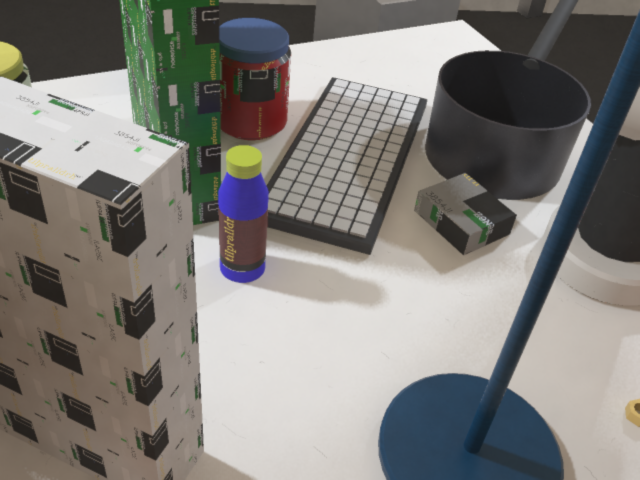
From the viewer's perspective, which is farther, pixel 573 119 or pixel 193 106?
pixel 573 119

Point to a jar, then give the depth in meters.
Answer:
(253, 78), 0.779 meters

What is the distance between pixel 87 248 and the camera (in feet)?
1.120

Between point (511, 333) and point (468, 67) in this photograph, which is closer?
point (511, 333)

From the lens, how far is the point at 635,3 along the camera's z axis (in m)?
3.472

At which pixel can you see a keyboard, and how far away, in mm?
[344,165], 792 mm

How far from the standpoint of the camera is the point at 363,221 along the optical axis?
2.377 feet

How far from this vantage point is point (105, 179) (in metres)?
0.321

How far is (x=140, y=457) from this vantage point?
460 mm

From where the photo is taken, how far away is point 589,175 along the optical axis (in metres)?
0.362

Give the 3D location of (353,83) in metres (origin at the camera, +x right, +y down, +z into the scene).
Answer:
(0.044, -0.203, 0.925)

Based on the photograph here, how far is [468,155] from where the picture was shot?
0.777 metres

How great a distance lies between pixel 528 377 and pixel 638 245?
0.173 meters

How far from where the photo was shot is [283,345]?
0.620 metres

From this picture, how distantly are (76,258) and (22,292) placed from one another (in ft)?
0.216

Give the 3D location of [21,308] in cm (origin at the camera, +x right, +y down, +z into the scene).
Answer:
(-17.0, 3.9, 40.6)

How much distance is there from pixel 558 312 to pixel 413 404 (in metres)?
0.196

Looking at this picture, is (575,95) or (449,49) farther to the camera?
(449,49)

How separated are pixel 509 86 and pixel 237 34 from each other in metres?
0.342
